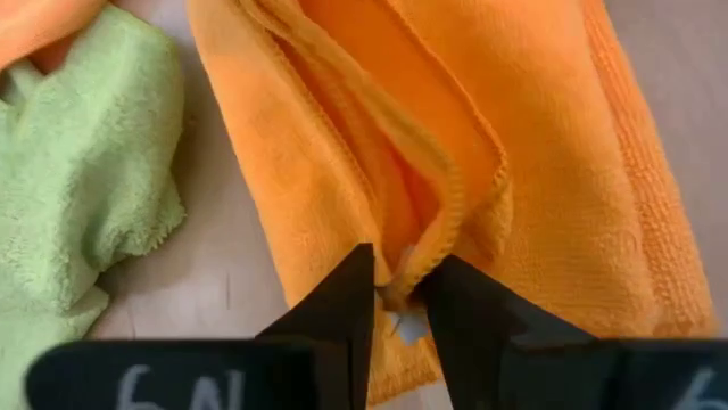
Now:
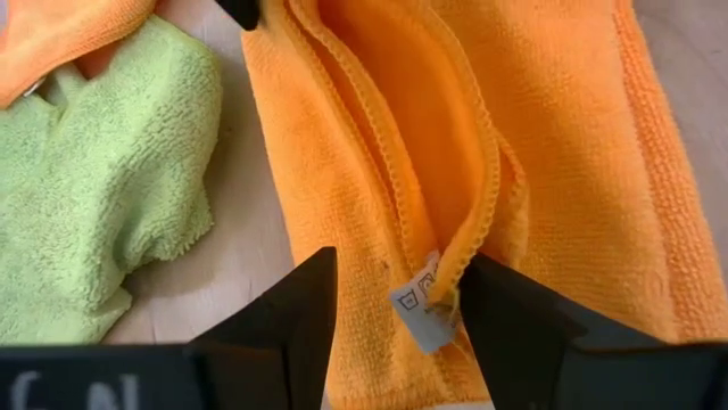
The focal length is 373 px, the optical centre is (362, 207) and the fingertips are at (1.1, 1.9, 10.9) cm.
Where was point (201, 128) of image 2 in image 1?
[163, 117]
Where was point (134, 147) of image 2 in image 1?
[93, 140]
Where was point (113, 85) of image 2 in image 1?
[71, 80]
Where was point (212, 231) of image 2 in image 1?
[184, 223]
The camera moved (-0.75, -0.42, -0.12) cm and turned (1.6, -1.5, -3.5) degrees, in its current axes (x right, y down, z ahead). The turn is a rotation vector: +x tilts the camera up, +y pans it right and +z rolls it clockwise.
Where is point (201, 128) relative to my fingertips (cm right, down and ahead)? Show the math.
In image 1: (163, 117)
Lens distortion: small
With the camera's turn undone = (163, 117) rotated by (-1.6, 1.5, 3.5) degrees = (182, 118)
Disparity in x = 182 − 201 = -19 px
Pixels from centre = 182 − 362 = -180 px
Depth = (focal length × move right − pixels from centre × move ahead) ÷ disparity = (373 × (-0.75) − (-180) × (-0.12)) ÷ (-19) = (-279.75 − 21.6) ÷ (-19) = -301.35 ÷ (-19) = 15.9 cm
Right of the camera = (x − centre x) × depth ÷ focal length = (201 − 362) × 15.9 ÷ 373 = -6.9 cm
Down from the camera = (y − centre y) × depth ÷ focal length = (128 − 207) × 15.9 ÷ 373 = -3.4 cm
Offset = (right, down, depth) − fingertips = (-6.9, -3.4, 15.9) − (1.1, 1.9, 10.9) = (-8.0, -5.3, 5.0) cm
Between the fingers? no
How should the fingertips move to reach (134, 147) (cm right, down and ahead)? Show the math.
In image 1: (93, 140)
Lens distortion: small
With the camera's turn undone = (93, 140) rotated by (-1.6, 1.5, 3.5) degrees = (113, 136)
Disparity in x = 113 − 134 = -21 px
Pixels from centre = 113 − 362 = -249 px
Depth = (focal length × move right − pixels from centre × move ahead) ÷ disparity = (373 × (-0.75) − (-249) × (-0.12)) ÷ (-21) = (-279.75 − 29.88) ÷ (-21) = -309.63 ÷ (-21) = 14.7 cm
Right of the camera ≈ -9.1 cm
Down from the camera ≈ -2.4 cm
Offset = (right, down, depth) − fingertips = (-9.1, -2.4, 14.7) − (1.1, 1.9, 10.9) = (-10.2, -4.3, 3.8) cm
Between the fingers? no
